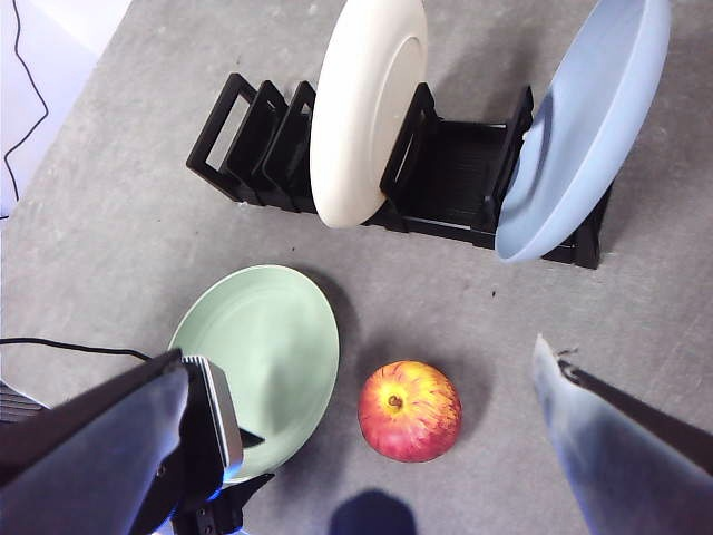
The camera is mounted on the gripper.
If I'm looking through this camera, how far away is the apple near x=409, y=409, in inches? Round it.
I'd say 14 in.

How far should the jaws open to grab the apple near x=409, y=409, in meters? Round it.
Looks like 0.07 m.

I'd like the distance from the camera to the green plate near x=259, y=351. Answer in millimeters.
Depth: 494 mm.

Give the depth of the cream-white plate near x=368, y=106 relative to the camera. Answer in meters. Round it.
It's about 0.34 m away.

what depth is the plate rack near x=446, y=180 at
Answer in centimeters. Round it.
I'd estimate 47 cm.

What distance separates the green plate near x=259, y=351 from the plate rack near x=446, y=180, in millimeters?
About 246 mm.

